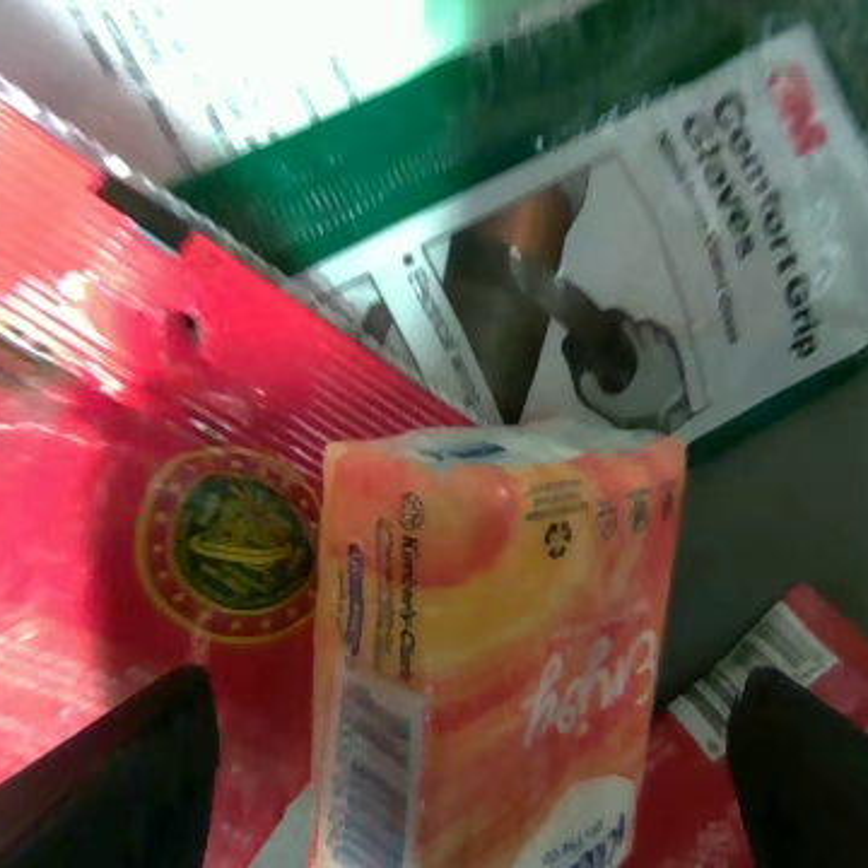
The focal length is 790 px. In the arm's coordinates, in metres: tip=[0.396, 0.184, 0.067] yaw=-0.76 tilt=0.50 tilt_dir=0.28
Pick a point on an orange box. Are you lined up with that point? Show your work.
Orange box: at (497, 541)
Where the gripper would land: (461, 711)
Error right in the picture ~ -0.001 m
Error up in the picture ~ 0.024 m
Picture right, in the arm's axes = (cos(yaw), sin(yaw)) = (cos(-0.76), sin(-0.76)) = (0.725, -0.689)
Picture up, in the arm's axes = (-sin(yaw), cos(yaw)) = (0.689, 0.725)
Move = error right * picture right + error up * picture up = -0.001 * (0.725, -0.689) + 0.024 * (0.689, 0.725) = (0.016, 0.018) m
New position = tip + move = (0.396, 0.184) + (0.016, 0.018) = (0.412, 0.202) m
Length of the move = sqrt(0.016**2 + 0.018**2) = 0.024 m
Lined up (within 0.02 m)? 0.024 >= 0.02, so no
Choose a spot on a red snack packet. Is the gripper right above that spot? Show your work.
Red snack packet: at (804, 640)
Where the gripper would land: (461, 711)
Error right in the picture ~ 0.079 m
Error up in the picture ~ -0.008 m (measured parallel to the ground, though from here the point appears above the landing spot)
Picture right, in the arm's axes = (cos(yaw), sin(yaw)) = (cos(-0.76), sin(-0.76)) = (0.725, -0.689)
Picture up, in the arm's axes = (-sin(yaw), cos(yaw)) = (0.689, 0.725)
Move = error right * picture right + error up * picture up = 0.079 * (0.725, -0.689) + (-0.008) * (0.689, 0.725) = (0.052, -0.060) m
New position = tip + move = (0.396, 0.184) + (0.052, -0.060) = (0.448, 0.124) m
Length of the move = sqrt(0.052**2 + (-0.060)**2) = 0.079 m
Lined up (within 0.02 m)? 0.079 >= 0.02, so no
